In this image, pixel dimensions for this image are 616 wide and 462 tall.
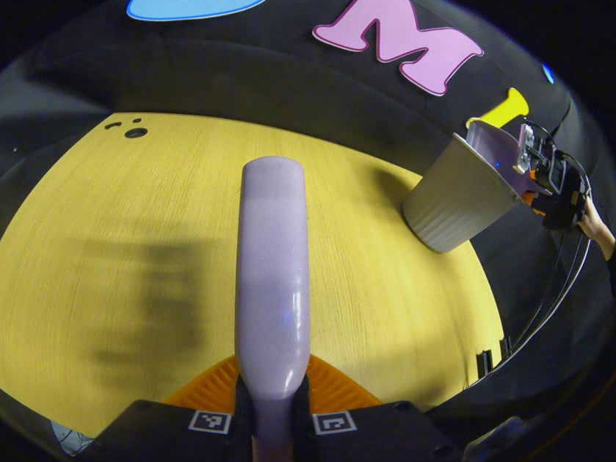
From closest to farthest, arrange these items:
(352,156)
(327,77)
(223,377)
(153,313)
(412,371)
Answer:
(223,377)
(153,313)
(412,371)
(327,77)
(352,156)

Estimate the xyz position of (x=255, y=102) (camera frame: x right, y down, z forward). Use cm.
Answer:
(-11.7, -37.5, 50.5)

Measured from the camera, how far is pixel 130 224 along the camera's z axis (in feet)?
0.840

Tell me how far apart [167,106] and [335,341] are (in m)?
0.694

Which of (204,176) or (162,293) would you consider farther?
(204,176)

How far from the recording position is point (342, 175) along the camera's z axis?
551 mm

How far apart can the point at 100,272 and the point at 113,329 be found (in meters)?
0.085

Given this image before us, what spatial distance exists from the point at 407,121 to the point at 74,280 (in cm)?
82.1

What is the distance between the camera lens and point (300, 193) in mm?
137

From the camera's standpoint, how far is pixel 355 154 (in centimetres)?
67.8

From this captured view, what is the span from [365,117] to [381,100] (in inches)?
3.16

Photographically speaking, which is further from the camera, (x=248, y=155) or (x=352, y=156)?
(x=352, y=156)

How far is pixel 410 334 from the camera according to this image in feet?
1.082

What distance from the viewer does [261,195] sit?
0.420 ft

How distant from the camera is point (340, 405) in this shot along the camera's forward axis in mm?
75

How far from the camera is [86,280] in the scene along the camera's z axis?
0.593ft

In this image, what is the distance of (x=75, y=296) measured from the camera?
16.2 cm

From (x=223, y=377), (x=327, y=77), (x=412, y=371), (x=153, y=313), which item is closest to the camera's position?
(x=223, y=377)

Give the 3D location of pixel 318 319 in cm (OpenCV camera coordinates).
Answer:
(1.7, 13.1, 28.7)

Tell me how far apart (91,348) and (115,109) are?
2.201 ft

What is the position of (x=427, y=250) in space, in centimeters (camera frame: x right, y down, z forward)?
(28.7, 4.5, 50.6)

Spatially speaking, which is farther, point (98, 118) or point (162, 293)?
point (98, 118)

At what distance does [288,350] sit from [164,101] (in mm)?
666
